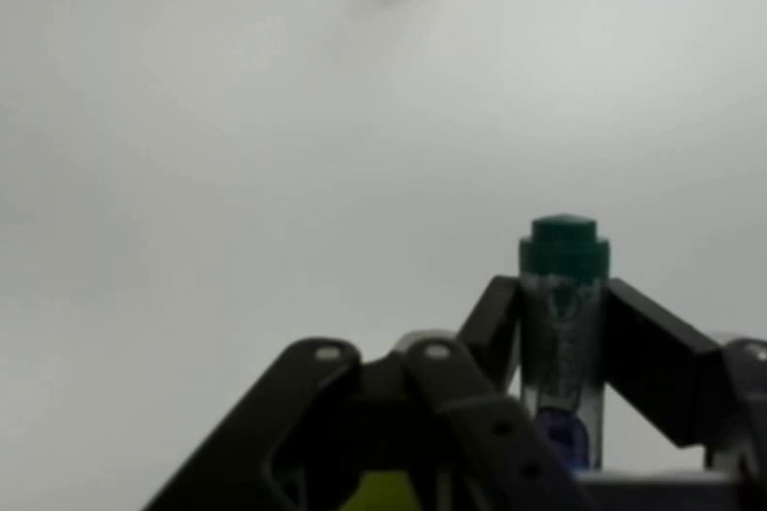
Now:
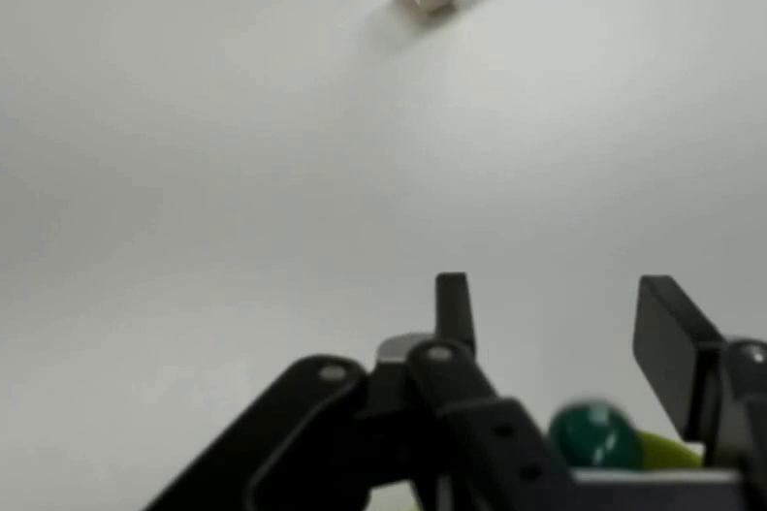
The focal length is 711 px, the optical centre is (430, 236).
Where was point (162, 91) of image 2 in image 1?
[162, 11]
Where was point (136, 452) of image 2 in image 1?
[86, 322]
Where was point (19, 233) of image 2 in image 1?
[17, 120]
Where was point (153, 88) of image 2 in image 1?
[154, 7]
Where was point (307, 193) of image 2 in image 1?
[275, 126]
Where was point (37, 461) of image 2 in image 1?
[4, 314]
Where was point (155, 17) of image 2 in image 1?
out of view
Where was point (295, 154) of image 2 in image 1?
[271, 88]
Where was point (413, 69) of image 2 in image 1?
[398, 24]
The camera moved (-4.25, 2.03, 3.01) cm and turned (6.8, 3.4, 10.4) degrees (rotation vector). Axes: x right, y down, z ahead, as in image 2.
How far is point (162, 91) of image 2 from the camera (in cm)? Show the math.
In image 1: (162, 11)
Lens distortion: small
Without the rotation = (162, 11) rotated by (-6.8, -3.4, -10.4) degrees = (92, 151)
Disparity in x = 92 - 162 = -70 px
Pixels from centre = 92 - 430 = -338 px
Depth = (focal length × move right - pixels from centre × move ahead) / disparity = (711 × (-4.25) - (-338) × 3.01) / (-70) = (-3021.75 - (-1017.38)) / (-70) = -2004.37 / (-70) = 28.6 cm
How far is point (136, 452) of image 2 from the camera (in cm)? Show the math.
In image 1: (86, 322)
Lens distortion: small
Without the rotation = (86, 322) rotated by (-6.8, -3.4, -10.4) degrees = (53, 482)
Disparity in x = 53 - 136 = -83 px
Pixels from centre = 53 - 430 = -377 px
Depth = (focal length × move right - pixels from centre × move ahead) / disparity = (711 × (-4.25) - (-377) × 3.01) / (-83) = (-3021.75 - (-1134.77)) / (-83) = -1886.98 / (-83) = 22.7 cm
